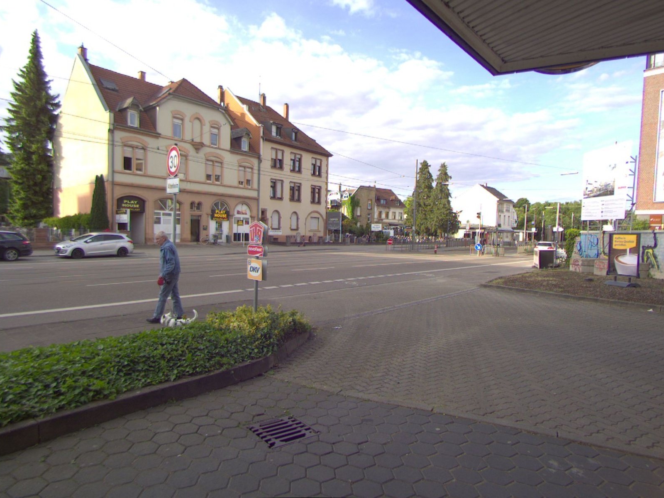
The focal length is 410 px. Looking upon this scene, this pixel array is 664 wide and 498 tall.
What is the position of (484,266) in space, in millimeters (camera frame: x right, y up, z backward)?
(8291, -911, -22760)

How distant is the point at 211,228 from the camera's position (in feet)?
131

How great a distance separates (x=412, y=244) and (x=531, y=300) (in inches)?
1478

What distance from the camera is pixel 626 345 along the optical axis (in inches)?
243

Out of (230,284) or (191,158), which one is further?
(191,158)

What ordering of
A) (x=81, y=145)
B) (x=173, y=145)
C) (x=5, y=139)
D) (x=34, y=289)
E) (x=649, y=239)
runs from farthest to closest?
(x=5, y=139)
(x=81, y=145)
(x=649, y=239)
(x=34, y=289)
(x=173, y=145)

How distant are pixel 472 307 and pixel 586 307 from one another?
241cm

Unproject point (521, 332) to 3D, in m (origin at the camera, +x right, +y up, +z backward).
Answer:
(3.18, -1.35, -7.05)

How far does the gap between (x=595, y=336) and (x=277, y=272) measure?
38.9 ft

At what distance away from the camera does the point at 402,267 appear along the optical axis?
816 inches

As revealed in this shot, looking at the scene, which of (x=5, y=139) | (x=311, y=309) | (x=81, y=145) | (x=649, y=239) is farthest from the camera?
(x=5, y=139)

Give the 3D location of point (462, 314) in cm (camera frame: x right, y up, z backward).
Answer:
(274, -133, -873)

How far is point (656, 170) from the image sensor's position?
33.7 metres

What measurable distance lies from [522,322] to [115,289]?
10.1 metres

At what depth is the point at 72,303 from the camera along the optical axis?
29.4 feet

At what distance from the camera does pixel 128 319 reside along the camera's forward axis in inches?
293

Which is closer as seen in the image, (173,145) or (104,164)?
(173,145)

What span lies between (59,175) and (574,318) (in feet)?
141

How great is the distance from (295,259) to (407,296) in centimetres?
1200

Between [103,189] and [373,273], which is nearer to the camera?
[373,273]

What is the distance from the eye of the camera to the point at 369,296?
11319mm

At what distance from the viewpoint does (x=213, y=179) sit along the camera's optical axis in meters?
39.7

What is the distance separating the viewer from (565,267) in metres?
18.9
